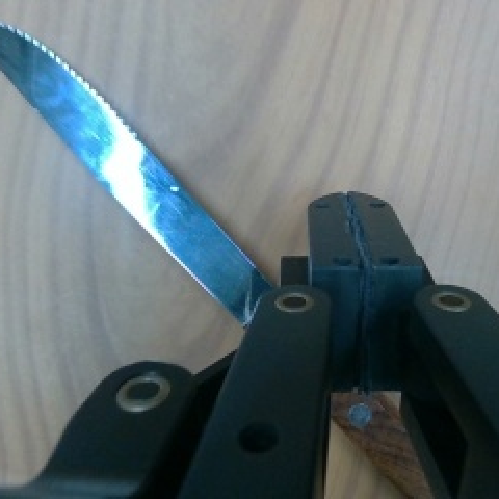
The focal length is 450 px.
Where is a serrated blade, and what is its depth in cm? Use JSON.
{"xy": [75, 111], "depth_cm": 11.6}
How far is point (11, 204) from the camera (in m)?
0.118
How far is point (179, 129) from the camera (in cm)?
11.9
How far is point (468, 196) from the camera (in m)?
0.124
